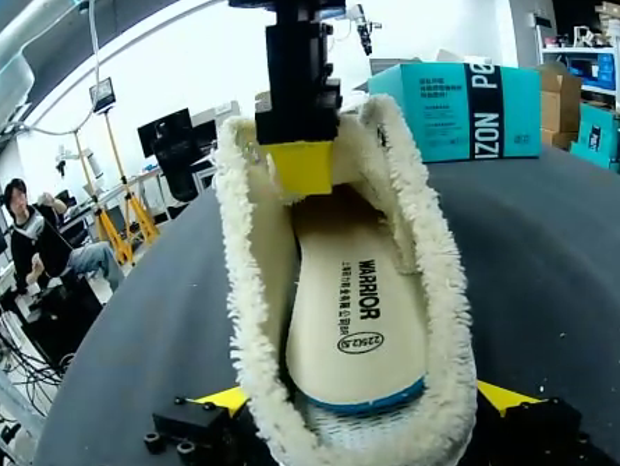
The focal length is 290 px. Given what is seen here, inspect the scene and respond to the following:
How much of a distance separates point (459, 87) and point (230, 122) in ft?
1.130

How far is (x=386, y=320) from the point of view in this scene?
0.342 feet

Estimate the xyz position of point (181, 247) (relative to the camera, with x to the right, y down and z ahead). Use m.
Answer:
(-0.143, 0.012, 0.305)

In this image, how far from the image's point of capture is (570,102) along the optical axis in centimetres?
126.7

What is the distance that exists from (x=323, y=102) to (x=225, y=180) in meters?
0.054

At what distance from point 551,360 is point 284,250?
136 millimetres

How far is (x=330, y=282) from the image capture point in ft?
0.428

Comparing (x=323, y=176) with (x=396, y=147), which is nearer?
(x=396, y=147)

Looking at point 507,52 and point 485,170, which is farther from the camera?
point 507,52

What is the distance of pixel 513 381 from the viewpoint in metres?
0.086

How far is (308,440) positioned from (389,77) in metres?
0.463

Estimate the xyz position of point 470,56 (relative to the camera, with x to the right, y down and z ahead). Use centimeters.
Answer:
(187.8, -237.5, 286.1)

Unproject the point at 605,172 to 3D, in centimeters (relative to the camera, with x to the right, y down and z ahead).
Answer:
(44.9, -12.3, 27.7)

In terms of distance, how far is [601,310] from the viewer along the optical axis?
0.308ft

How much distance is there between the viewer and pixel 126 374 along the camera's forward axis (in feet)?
0.475

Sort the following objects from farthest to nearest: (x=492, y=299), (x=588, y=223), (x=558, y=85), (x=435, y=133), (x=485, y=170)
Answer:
(x=558, y=85) > (x=435, y=133) > (x=485, y=170) > (x=588, y=223) > (x=492, y=299)

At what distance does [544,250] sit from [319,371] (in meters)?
0.173

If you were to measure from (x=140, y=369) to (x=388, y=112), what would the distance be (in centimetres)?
19.2

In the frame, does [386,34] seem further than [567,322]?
Yes

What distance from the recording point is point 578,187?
0.236 meters

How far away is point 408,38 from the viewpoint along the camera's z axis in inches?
111.81

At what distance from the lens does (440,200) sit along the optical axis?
25.8 centimetres

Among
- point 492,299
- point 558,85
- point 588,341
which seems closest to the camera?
point 588,341
